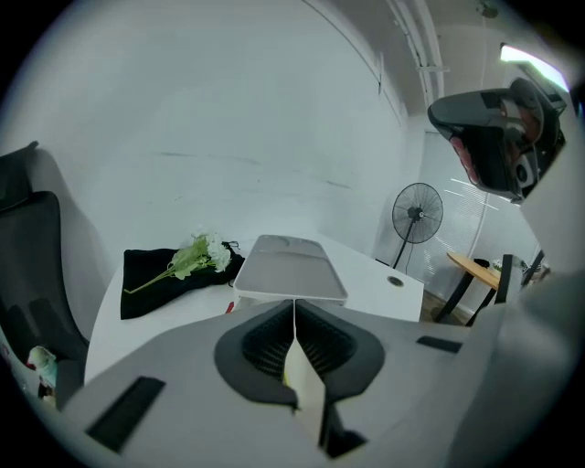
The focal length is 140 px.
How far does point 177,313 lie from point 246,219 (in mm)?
380

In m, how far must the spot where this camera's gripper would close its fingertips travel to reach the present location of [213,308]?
0.23

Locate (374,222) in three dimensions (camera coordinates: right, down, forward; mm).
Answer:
(960, -127, 1485)

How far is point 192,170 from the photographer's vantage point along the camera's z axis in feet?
1.10

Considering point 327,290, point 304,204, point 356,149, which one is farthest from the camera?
point 356,149

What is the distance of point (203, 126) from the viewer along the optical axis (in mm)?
303

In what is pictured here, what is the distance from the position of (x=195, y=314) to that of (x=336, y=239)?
0.97 m

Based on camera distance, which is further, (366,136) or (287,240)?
(366,136)

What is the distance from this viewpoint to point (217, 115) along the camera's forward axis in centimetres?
31.1

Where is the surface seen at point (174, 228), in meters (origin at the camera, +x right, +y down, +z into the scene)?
(-0.369, -0.016, 0.351)

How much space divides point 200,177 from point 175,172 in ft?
0.26

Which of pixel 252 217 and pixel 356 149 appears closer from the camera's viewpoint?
pixel 252 217

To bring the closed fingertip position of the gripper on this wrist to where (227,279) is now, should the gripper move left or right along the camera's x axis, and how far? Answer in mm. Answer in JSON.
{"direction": "left", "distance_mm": 166}

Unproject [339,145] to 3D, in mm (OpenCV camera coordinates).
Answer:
(270, -508, 696)

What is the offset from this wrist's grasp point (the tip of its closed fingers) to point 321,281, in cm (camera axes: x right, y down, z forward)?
(4.8, 4.0, 14.8)

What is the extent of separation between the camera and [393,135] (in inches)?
46.91

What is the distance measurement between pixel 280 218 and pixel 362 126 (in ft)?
2.95

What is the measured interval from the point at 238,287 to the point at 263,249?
5.85 inches

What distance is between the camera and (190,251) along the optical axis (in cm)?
28.9

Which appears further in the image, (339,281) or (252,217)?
(252,217)

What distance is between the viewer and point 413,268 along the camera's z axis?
1792mm

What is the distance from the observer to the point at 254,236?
56.0 cm

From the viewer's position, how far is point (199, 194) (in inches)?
14.69

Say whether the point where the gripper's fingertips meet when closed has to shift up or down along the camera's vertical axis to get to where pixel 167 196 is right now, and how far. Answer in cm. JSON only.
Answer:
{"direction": "up", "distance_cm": 16.2}

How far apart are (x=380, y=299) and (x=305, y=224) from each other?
1.651 ft

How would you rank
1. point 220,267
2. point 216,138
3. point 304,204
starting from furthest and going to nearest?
point 304,204
point 216,138
point 220,267

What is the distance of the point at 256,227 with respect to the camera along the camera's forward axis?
0.55m
